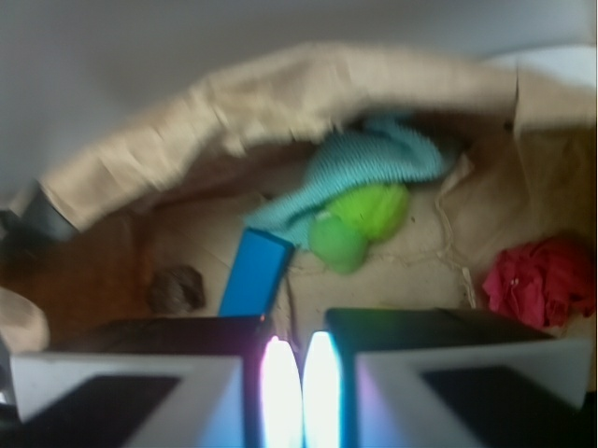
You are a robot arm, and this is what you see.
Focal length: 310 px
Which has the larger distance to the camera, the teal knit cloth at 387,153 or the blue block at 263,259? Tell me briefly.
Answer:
Farther: the blue block
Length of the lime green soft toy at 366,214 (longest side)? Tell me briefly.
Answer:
That's around 65mm.
